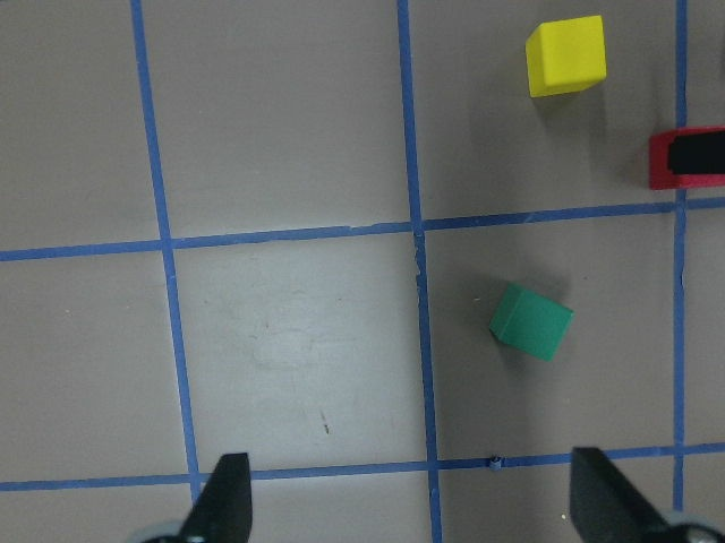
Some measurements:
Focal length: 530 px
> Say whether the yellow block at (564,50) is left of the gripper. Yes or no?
No
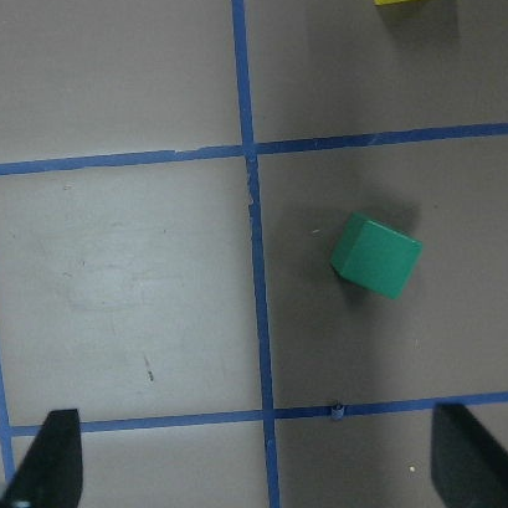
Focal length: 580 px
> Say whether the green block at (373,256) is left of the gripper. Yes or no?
No
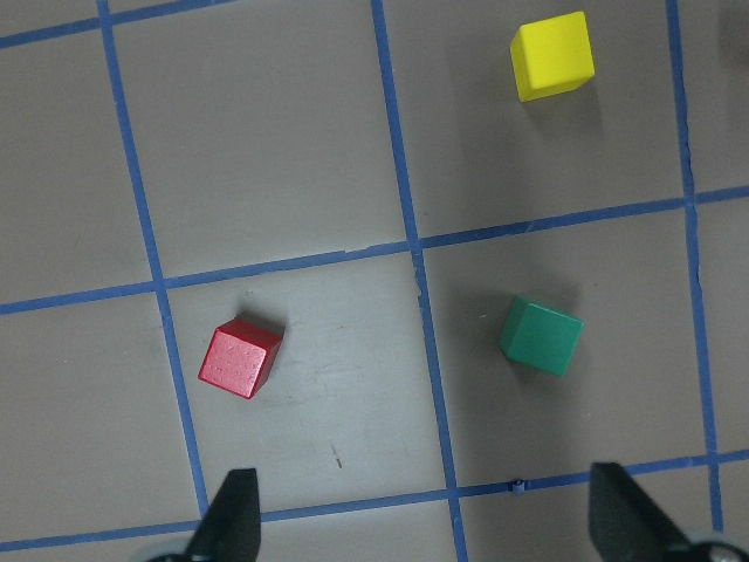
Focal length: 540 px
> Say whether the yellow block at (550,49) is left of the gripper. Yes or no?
No
